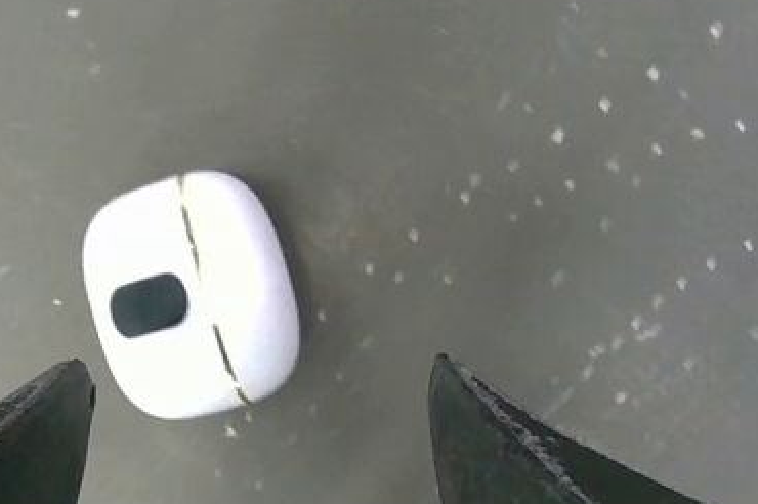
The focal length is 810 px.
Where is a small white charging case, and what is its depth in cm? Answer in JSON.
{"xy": [187, 279], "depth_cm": 17.2}
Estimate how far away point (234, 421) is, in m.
0.20
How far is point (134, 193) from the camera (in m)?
0.18
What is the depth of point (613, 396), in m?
0.18
